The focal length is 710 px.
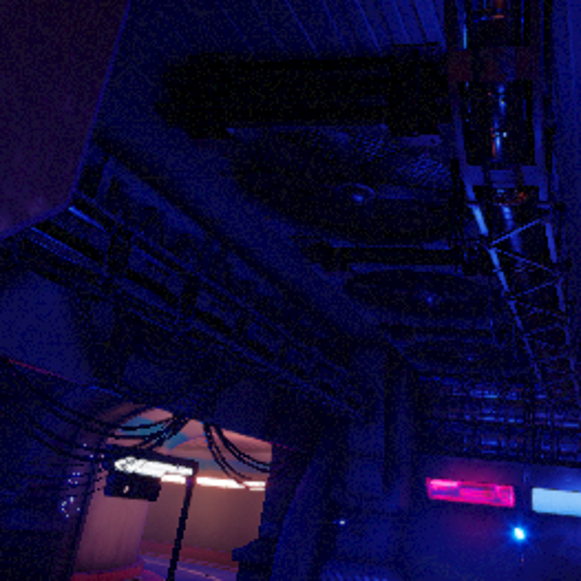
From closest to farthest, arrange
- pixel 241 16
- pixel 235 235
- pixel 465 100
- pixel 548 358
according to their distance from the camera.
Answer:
1. pixel 465 100
2. pixel 241 16
3. pixel 548 358
4. pixel 235 235

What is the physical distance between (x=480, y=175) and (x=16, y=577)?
35613 mm

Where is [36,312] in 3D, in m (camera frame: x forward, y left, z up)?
(18.20, 5.61, -0.53)

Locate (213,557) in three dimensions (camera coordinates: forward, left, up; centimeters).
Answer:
(7604, 708, -2758)

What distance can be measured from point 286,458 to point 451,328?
39.3 feet

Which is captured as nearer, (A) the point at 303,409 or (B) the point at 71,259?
(B) the point at 71,259

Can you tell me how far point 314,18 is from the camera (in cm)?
1068

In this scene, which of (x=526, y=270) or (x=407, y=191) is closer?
(x=526, y=270)

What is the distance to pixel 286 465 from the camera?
33.5 metres

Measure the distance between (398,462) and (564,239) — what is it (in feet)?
60.8

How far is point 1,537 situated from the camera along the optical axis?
37.8 metres

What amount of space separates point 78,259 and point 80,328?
6228 mm

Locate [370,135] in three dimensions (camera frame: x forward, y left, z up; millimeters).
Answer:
(11146, -1332, 2430)

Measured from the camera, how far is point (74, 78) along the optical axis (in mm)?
6945

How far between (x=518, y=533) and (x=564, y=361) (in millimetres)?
13306

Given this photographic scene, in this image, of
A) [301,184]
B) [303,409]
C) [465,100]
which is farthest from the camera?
[303,409]

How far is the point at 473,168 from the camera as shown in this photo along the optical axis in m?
8.74

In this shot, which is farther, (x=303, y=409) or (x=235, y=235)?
(x=303, y=409)

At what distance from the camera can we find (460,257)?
15.9 metres

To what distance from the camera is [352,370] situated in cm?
2896

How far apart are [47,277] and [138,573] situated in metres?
38.4

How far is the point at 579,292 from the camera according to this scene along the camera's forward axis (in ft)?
62.9

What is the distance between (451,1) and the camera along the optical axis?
7792mm
